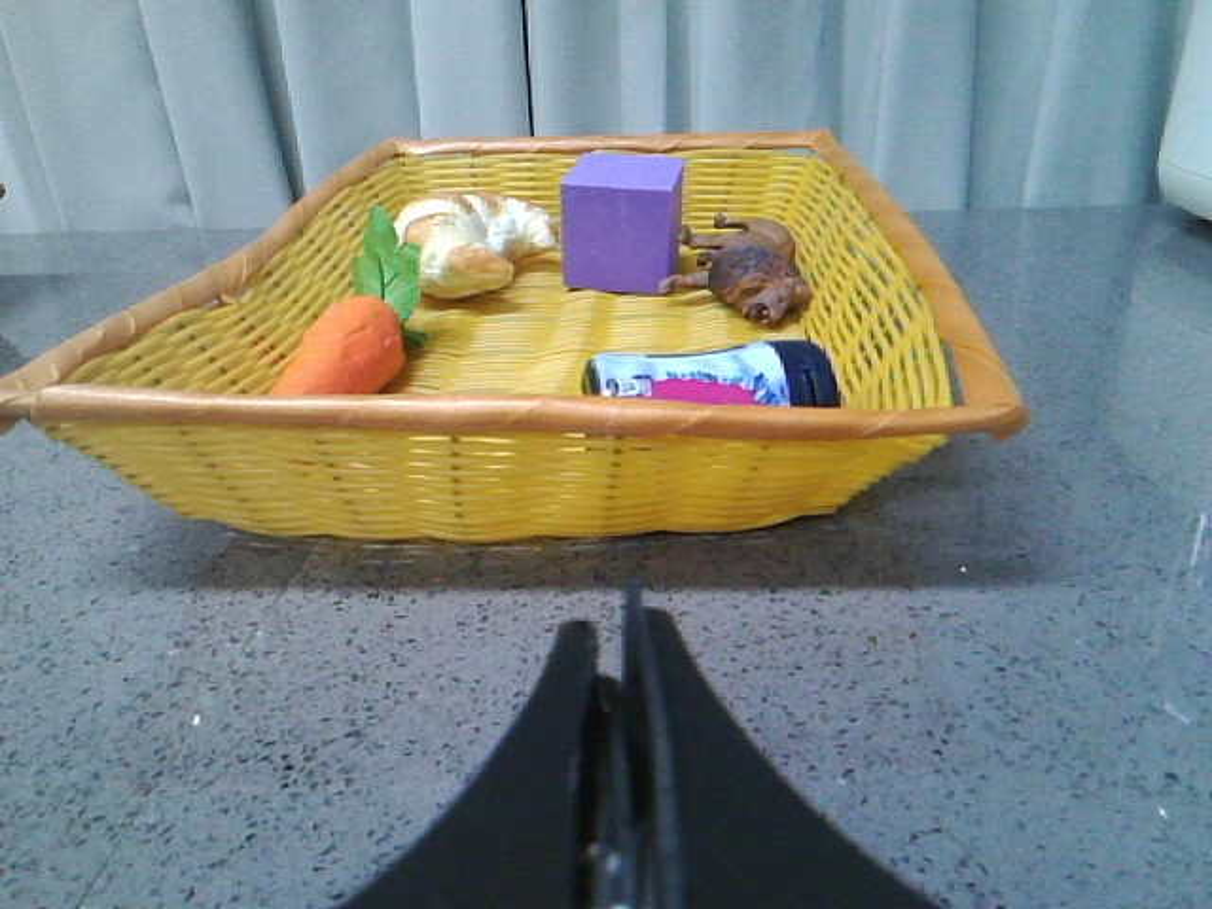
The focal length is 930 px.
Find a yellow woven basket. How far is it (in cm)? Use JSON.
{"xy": [485, 445], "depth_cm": 25.4}
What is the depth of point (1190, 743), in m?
0.219
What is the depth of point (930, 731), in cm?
22.5
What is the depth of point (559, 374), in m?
0.428
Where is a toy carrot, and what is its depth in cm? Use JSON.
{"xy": [351, 351], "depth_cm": 38.2}
